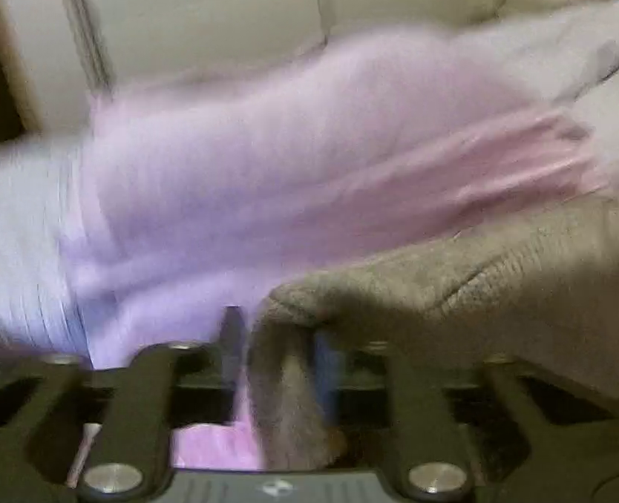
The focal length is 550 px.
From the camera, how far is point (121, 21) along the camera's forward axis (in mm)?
1616

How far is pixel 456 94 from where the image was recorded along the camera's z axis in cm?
61.4

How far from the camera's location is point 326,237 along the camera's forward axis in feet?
2.111

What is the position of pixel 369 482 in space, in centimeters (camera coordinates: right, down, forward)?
(0.8, 2.9, 6.5)

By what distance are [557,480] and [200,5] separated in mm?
1817

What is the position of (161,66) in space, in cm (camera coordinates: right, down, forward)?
(-49.3, -61.2, 173.2)

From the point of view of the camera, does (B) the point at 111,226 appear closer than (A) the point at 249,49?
Yes

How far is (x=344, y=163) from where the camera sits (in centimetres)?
60.8

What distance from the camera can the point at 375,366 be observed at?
104mm

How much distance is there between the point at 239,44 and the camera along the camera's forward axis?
173.8cm

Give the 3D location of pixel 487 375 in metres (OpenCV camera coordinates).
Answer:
(0.031, 0.022, 0.093)

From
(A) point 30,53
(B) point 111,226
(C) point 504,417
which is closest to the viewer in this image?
(C) point 504,417

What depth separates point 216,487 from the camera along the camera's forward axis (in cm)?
6.3

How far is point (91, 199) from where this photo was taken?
1.932 feet

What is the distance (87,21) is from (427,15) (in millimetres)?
1169

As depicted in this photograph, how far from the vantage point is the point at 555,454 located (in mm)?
66

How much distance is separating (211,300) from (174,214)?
4.29 inches

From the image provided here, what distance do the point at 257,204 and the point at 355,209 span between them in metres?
0.113

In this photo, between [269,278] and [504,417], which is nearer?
[504,417]

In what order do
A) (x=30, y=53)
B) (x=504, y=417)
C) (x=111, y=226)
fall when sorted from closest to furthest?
(x=504, y=417), (x=111, y=226), (x=30, y=53)

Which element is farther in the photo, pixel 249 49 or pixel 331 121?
pixel 249 49

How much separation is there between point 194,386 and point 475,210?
0.611 metres

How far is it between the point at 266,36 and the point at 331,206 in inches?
51.23
